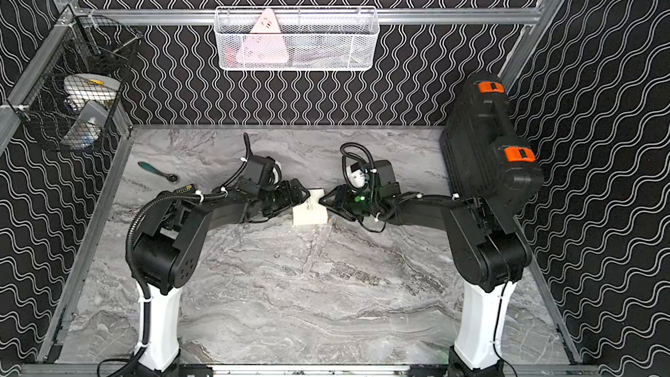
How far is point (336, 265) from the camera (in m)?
0.930
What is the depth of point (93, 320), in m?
0.849
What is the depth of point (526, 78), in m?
1.033
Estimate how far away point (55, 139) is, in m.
0.890
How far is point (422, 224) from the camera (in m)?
0.683
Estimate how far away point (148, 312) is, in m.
0.578
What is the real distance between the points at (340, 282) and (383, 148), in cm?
47.5
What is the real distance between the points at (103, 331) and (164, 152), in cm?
53.1
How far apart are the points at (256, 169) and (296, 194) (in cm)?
14.5
